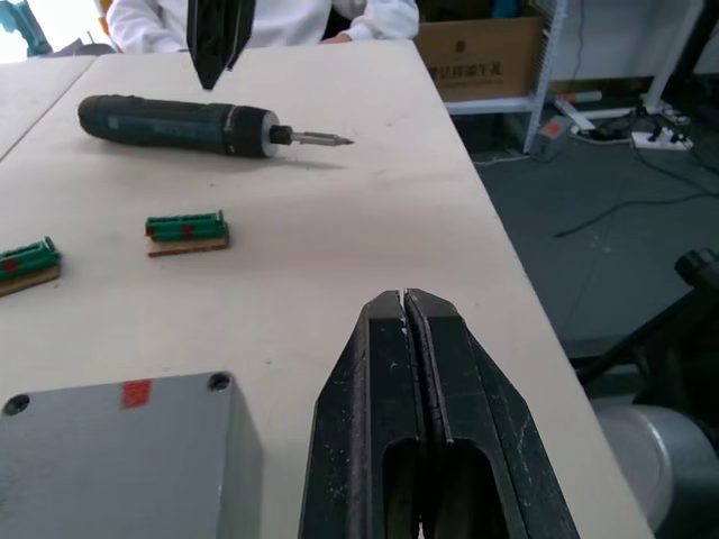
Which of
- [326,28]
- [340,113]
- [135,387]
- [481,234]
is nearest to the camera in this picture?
[135,387]

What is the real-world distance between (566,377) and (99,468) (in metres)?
0.197

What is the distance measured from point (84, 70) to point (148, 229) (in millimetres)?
373

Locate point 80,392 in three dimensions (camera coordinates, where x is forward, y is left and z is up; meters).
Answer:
(0.150, 0.095, -0.042)

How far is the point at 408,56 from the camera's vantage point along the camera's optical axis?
53.8 cm

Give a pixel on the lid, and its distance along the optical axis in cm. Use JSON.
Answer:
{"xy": [112, 448], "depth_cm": 13.5}

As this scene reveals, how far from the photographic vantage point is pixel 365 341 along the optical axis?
73 millimetres

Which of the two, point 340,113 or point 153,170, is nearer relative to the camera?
point 153,170

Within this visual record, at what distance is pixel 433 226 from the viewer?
298 millimetres

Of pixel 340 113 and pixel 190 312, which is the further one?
pixel 340 113

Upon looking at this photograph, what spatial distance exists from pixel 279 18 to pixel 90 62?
42.1cm

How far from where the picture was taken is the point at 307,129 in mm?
396

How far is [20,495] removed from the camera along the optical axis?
4.97 inches

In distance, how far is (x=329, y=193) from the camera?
0.324 metres

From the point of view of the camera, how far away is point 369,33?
82.6 centimetres

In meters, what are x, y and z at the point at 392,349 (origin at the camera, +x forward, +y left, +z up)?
(0.070, -0.005, -0.013)

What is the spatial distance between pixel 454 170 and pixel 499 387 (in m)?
0.304

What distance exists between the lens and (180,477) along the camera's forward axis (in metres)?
0.128
